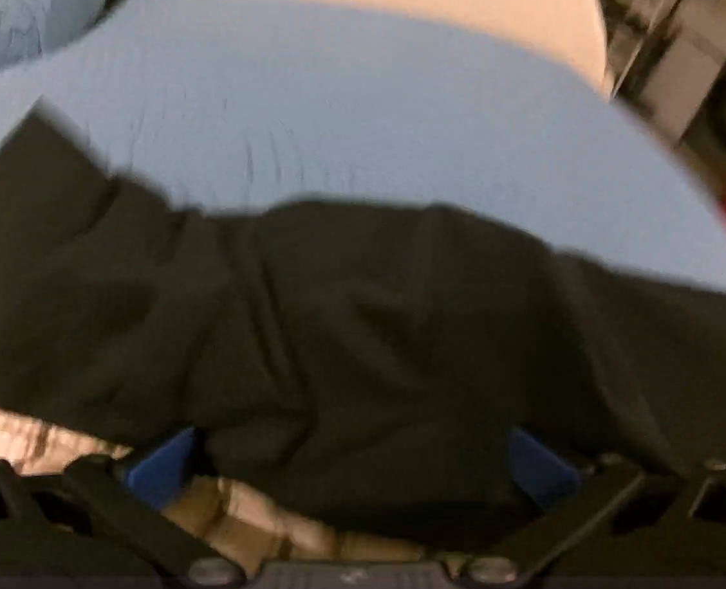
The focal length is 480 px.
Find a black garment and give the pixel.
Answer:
(296, 311)

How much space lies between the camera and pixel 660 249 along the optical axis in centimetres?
38.5

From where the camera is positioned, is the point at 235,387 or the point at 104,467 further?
the point at 235,387

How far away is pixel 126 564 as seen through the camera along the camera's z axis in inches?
2.15

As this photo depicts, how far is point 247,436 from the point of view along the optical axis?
0.457 feet

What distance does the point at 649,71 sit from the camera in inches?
90.40

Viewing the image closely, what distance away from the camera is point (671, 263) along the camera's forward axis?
37.3cm

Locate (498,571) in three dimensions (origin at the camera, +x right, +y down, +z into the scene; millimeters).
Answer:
(20, 40, 59)

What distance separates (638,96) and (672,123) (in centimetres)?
30.4

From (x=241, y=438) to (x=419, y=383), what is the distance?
2.28 inches

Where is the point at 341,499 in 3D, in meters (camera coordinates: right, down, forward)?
(-0.006, 0.060, 0.133)

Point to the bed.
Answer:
(361, 105)

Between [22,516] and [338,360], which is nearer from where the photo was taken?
[22,516]

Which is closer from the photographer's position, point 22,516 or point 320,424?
point 22,516

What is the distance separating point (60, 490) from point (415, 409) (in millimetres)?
103

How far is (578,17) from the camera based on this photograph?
0.79 m

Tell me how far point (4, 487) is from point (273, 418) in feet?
0.28

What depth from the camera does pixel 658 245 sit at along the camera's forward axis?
388 millimetres

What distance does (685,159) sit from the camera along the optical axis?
2105mm
